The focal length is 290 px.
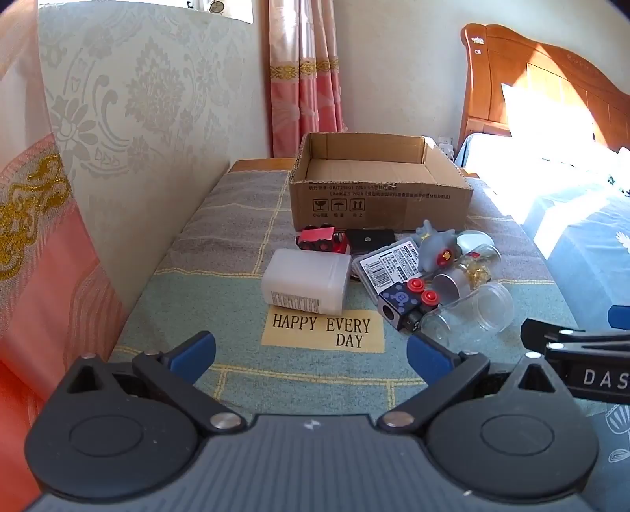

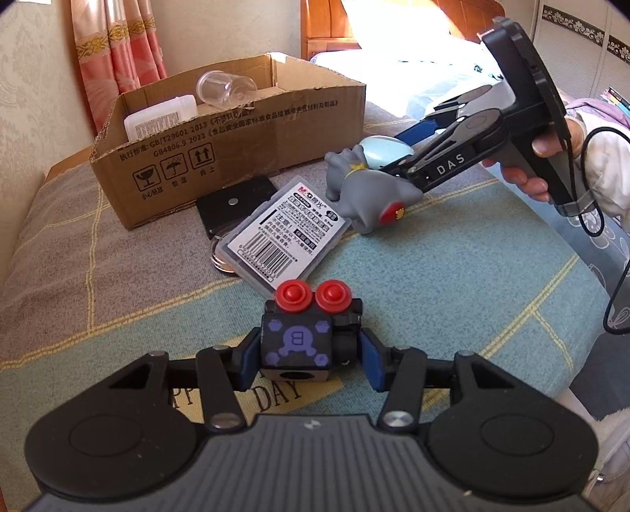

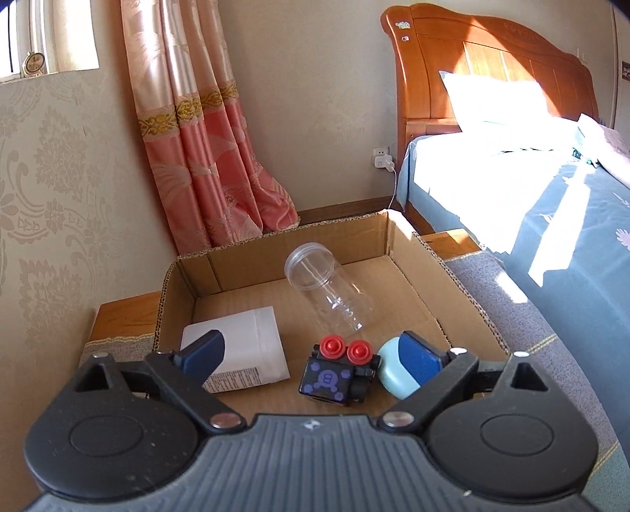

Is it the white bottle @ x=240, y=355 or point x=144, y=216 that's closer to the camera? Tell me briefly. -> The white bottle @ x=240, y=355 is the nearer one.
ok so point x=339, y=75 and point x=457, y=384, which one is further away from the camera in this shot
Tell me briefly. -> That's point x=339, y=75.
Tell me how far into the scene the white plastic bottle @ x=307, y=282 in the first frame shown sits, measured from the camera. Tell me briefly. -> I'd estimate 28.4 cm.
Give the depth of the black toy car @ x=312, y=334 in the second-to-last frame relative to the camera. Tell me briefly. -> Somewhere near 13.2 cm.
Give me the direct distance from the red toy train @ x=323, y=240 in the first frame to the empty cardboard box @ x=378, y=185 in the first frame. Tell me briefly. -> About 11.2 cm, straight-line.
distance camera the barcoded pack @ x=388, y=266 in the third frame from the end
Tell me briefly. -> Close to 32.2 cm.
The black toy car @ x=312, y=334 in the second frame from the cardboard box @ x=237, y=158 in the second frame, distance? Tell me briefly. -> Looks like 17.0 cm.
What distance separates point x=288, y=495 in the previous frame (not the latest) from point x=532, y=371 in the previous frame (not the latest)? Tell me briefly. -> 18.5 cm or so.
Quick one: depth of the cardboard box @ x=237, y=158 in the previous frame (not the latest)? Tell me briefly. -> Close to 23.3 cm.
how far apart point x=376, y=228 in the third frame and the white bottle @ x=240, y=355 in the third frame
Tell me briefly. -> roughly 20.7 cm
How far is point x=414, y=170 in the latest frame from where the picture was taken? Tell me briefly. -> Estimated at 113.1 cm.
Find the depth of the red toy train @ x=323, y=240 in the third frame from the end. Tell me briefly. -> 31.5 cm, roughly.
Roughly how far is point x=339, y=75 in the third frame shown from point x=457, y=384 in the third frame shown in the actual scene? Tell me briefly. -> It's about 131.4 cm.
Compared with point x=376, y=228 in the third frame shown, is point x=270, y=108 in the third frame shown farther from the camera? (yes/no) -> yes
